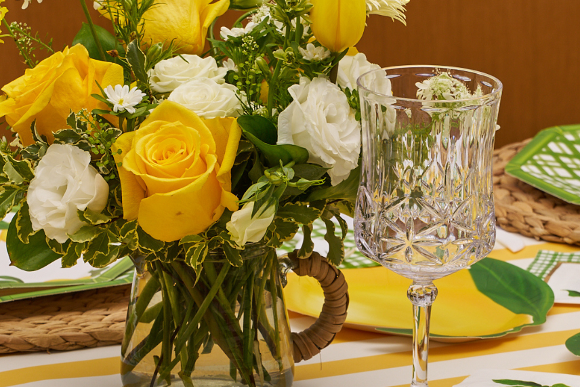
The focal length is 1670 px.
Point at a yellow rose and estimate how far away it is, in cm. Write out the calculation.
Location: (177, 171)
Endpoints: (155, 237), (196, 115)
Size in the image = sqrt((196 - 155)^2 + (237 - 115)^2) = 129 px
Physical size: about 7.3 cm
Depth = focal length * physical size / size in the image = 1670 * 7.3 / 129 = 94.5 cm
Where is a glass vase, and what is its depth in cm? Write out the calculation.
Location: (208, 335)
Endpoints: (121, 360), (285, 313)
Size in the image = sqrt((285 - 121)^2 + (360 - 313)^2) = 171 px
Physical size: about 10.6 cm
Depth = focal length * physical size / size in the image = 1670 * 10.6 / 171 = 103.5 cm
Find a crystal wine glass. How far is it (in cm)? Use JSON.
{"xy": [427, 197], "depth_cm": 98.8}
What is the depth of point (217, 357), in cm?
103.1
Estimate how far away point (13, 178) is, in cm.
98.7
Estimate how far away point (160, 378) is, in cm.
103.7
